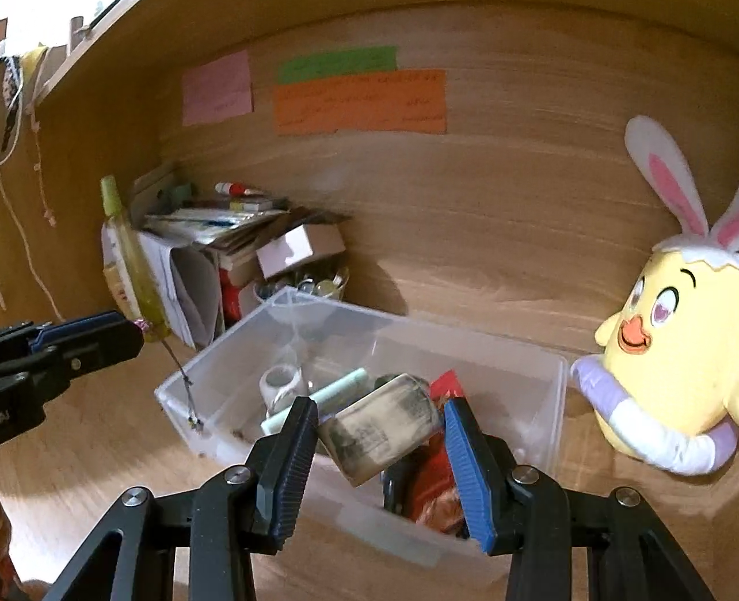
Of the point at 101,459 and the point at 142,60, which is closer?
the point at 101,459

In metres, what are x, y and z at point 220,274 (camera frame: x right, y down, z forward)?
(-0.171, -0.031, 0.384)

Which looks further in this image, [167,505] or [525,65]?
[525,65]

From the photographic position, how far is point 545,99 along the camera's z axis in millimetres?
248

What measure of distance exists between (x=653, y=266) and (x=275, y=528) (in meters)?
0.286

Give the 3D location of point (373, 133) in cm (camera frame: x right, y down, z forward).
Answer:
(0.4, -17.2, 34.0)

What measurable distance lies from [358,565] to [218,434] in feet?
0.404

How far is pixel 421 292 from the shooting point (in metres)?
0.405

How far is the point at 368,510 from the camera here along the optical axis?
15.0 cm

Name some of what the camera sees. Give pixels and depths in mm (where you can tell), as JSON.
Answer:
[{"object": "clear bin", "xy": [499, 358]}, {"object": "tape roll", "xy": [281, 381], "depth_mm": 306}, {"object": "yellow bunny-eared chick plush", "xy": [684, 353]}, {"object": "worn beige box", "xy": [384, 428], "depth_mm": 114}]

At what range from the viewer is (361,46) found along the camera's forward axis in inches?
11.56

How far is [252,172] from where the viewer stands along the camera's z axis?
1.411ft

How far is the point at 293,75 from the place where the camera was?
1.115 feet

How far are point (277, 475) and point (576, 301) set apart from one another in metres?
0.342

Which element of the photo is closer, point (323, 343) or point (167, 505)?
point (167, 505)

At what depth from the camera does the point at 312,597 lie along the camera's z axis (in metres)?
0.161

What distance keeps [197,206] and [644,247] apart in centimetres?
50.8

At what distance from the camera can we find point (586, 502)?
65 millimetres
